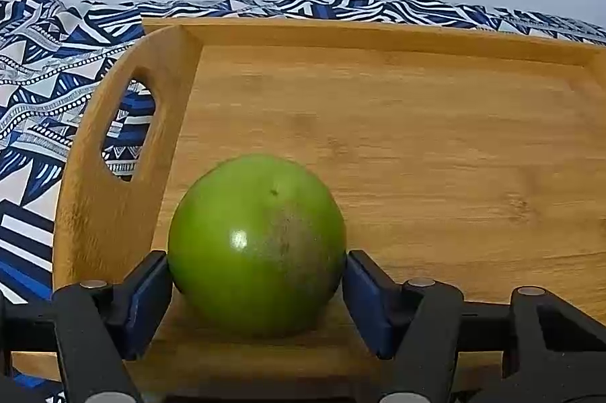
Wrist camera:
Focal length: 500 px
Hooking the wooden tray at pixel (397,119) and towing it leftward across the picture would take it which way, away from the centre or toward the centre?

toward the centre

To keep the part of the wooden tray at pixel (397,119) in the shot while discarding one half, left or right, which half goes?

left

